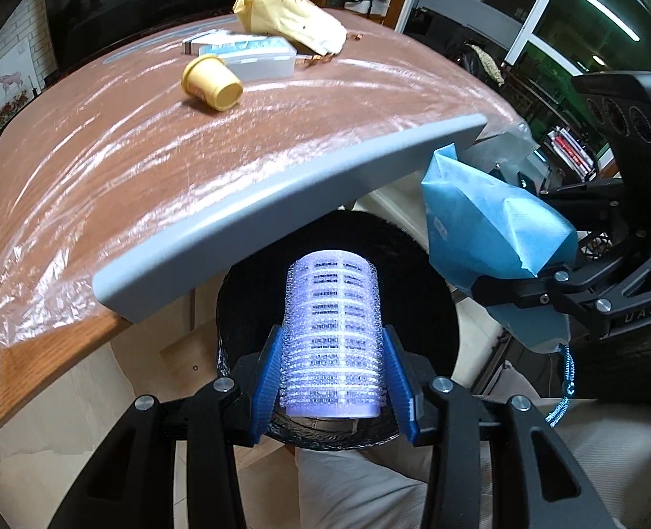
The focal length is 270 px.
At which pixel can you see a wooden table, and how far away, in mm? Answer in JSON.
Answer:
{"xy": [127, 167], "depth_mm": 120}

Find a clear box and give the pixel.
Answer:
(255, 55)

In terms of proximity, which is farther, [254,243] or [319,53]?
[319,53]

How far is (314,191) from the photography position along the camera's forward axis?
119 mm

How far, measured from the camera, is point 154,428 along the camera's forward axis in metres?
0.052

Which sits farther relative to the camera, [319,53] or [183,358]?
[183,358]

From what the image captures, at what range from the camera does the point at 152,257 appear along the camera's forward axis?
3.31 inches

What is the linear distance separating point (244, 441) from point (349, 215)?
0.793ft

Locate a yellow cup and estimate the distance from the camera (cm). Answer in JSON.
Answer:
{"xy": [211, 81], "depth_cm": 13.3}

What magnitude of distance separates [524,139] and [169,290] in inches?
16.03

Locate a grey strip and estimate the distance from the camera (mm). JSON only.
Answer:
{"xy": [289, 201], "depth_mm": 114}

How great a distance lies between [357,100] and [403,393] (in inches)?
7.77

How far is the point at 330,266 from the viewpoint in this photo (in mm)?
110

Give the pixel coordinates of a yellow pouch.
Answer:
[289,18]

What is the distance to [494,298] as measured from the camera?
118 millimetres

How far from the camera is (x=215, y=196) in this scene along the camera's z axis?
12.0 cm

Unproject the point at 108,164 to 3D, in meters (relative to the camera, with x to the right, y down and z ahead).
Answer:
(-0.134, -0.062, 0.119)

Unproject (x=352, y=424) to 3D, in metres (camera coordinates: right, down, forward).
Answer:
(0.022, 0.136, 0.203)

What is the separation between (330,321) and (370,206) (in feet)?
3.577

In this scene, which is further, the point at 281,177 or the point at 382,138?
the point at 382,138

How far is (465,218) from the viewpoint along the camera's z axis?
0.108 metres

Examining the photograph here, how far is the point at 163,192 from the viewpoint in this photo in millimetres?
117
